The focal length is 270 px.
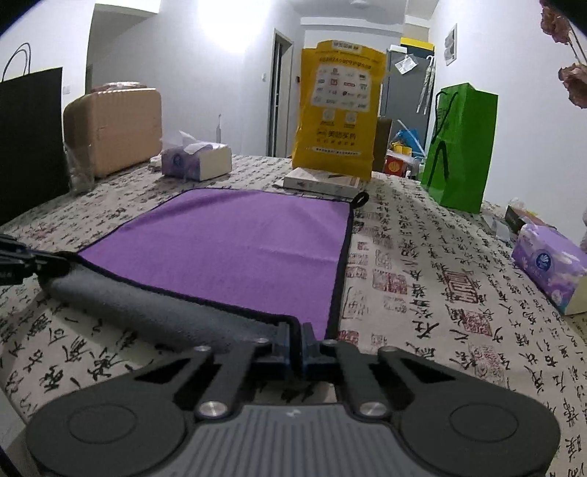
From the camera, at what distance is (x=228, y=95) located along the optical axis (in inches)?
97.25

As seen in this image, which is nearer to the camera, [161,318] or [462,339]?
[161,318]

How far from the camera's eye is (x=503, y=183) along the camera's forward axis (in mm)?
859

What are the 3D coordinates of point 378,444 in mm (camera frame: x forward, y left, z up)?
(44, -17, -35)

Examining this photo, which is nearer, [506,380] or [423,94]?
[506,380]

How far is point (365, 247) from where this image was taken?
1.002 feet

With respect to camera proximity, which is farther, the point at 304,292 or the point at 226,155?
the point at 226,155

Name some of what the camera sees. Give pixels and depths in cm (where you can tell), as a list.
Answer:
- black bag (30, 135)
- tan suitcase (113, 125): 51.5 cm
- towel (242, 249): 27.7 cm

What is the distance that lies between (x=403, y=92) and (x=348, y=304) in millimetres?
3101

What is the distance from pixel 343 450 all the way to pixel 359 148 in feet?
1.912

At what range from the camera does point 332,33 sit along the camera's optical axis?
3.356 metres

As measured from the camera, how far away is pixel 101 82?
2625 millimetres

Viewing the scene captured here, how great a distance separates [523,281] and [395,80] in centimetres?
301.7

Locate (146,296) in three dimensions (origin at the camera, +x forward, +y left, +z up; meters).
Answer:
(0.183, 0.110, -0.024)

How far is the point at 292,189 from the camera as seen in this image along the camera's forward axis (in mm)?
481

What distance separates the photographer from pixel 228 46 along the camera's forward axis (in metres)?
2.176

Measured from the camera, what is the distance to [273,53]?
2.823 metres

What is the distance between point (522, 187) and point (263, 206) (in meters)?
0.952
